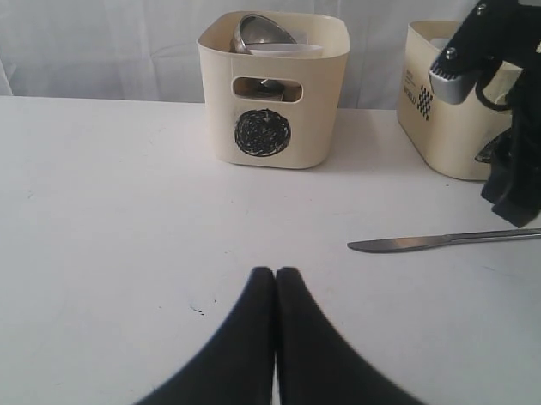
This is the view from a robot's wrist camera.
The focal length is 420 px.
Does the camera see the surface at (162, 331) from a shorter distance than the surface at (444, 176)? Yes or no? yes
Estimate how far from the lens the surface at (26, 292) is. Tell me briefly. About 38.8 cm from the camera.
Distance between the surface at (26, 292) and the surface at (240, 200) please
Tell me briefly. I get 24.6 cm.
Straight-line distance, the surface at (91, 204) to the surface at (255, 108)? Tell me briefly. It comes to 24.1 cm.
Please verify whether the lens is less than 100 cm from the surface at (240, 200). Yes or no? yes
